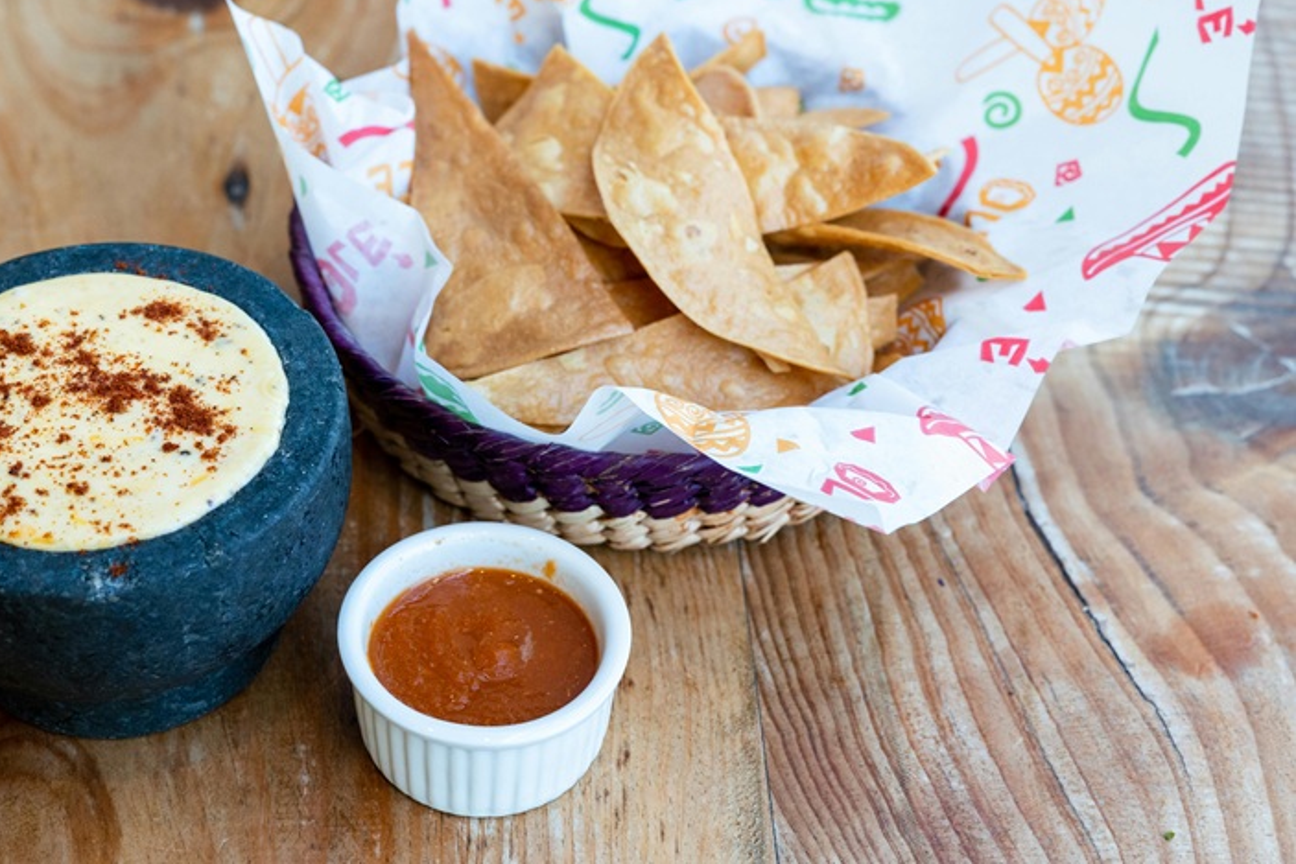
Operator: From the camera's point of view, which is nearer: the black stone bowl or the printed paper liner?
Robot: black stone bowl
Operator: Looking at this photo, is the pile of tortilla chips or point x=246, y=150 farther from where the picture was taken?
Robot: point x=246, y=150
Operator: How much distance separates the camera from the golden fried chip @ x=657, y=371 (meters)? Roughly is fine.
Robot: 0.69
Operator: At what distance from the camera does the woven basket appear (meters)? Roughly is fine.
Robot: 0.66
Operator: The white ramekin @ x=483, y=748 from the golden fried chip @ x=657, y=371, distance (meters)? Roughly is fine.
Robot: 0.13
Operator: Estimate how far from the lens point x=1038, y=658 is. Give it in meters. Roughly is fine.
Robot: 0.67
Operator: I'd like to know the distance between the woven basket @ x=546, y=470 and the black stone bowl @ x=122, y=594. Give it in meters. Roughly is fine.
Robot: 0.13
